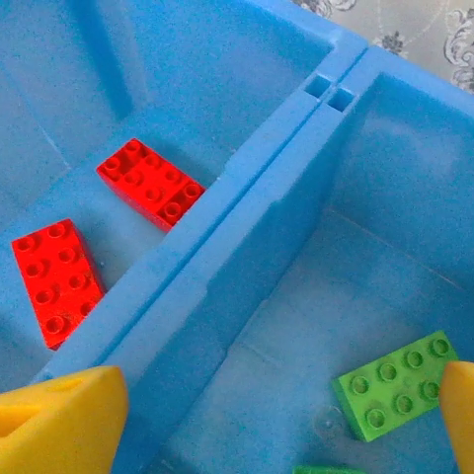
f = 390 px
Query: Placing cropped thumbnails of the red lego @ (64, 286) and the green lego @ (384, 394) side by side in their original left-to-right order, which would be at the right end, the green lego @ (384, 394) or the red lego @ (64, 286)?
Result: the green lego
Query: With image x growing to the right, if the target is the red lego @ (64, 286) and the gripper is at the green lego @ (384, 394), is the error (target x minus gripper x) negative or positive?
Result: negative
